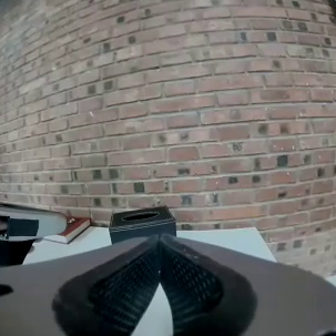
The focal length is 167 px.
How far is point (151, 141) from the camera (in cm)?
60.1
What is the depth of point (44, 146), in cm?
68.9
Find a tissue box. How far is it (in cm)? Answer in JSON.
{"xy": [141, 223], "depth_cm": 47.4}
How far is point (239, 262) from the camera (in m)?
0.071
